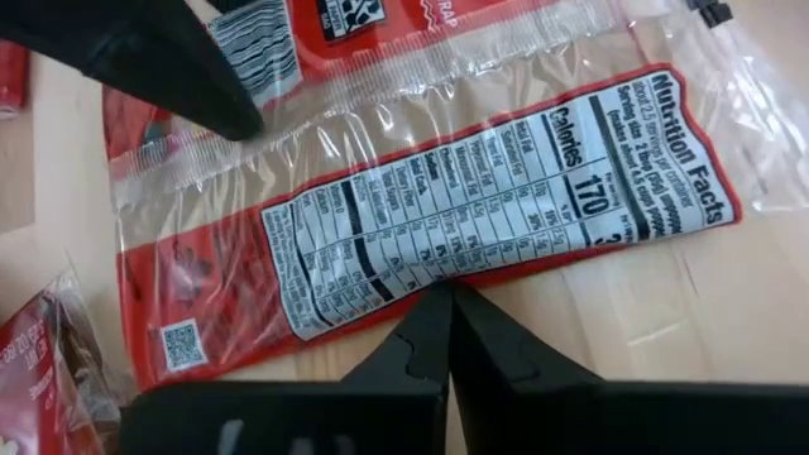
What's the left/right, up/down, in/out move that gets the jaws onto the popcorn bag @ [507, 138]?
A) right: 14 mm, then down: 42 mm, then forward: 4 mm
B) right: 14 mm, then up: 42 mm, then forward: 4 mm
B)

